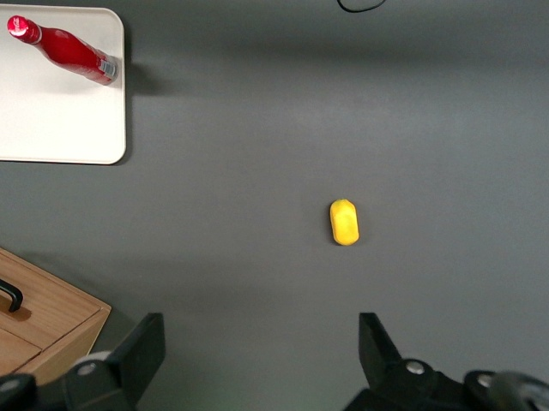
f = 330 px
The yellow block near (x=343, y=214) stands 46mm high.
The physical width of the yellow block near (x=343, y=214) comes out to 44mm.
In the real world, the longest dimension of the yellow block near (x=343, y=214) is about 83mm.
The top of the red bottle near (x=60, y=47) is 182mm above the table.
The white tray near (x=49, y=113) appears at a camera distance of 592mm.
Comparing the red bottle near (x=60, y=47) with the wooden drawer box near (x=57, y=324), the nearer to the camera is the red bottle.
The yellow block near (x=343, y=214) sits 564mm from the camera.
